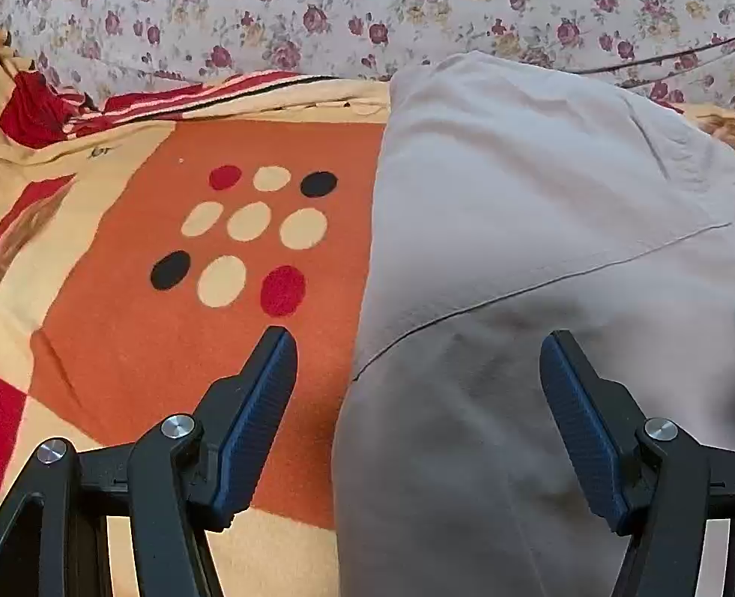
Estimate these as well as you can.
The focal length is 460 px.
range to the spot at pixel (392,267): 7.1 in
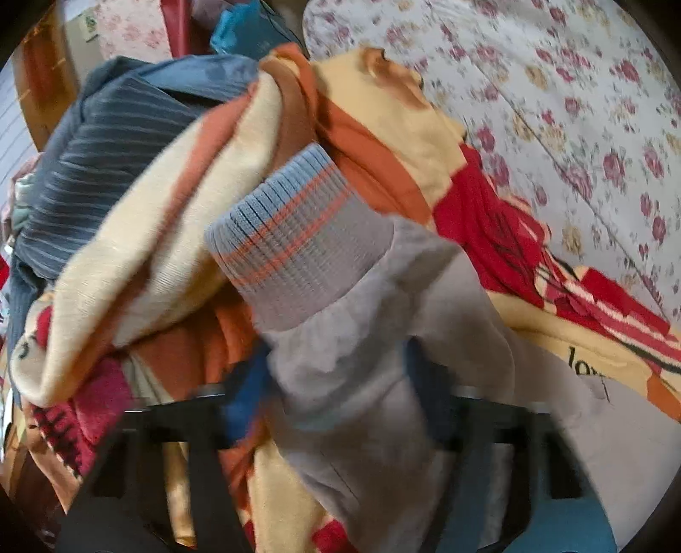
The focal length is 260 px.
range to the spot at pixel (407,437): 4.0 in
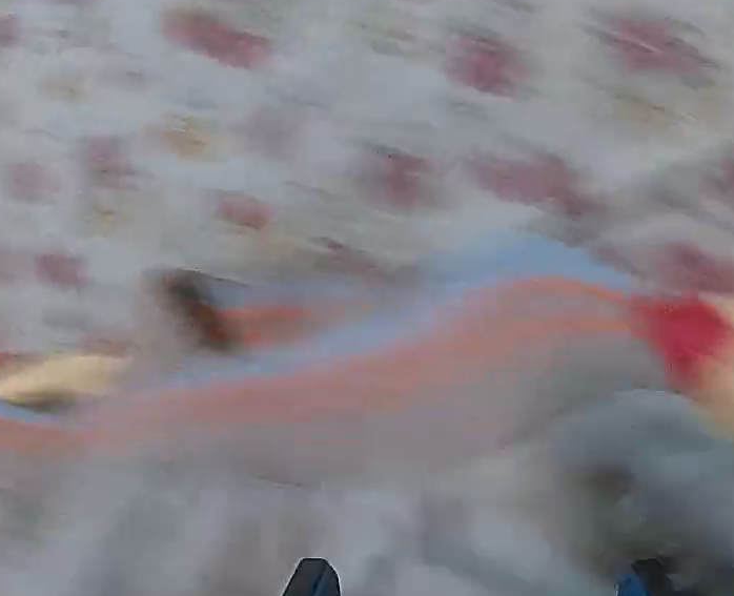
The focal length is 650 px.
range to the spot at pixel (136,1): 12.1 in
